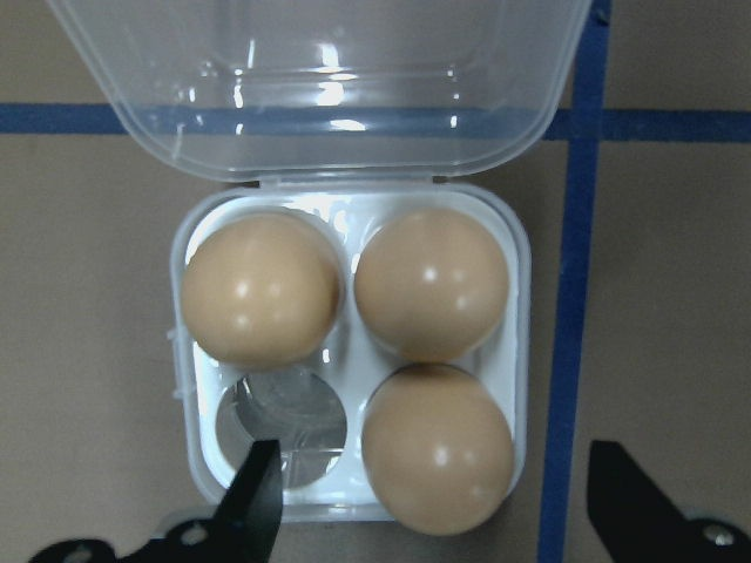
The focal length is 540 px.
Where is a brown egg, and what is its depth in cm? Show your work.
Pixel: (437, 436)
Endpoints: (363, 449), (512, 449)
Size in the image = 512 - 363 = 149 px
Physical size ≈ 4.0 cm
Depth = focal length × physical size / size in the image = 540 × 4.0 / 149 = 14.5 cm
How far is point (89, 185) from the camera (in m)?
0.185
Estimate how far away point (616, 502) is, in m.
0.122
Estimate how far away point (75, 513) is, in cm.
20.7
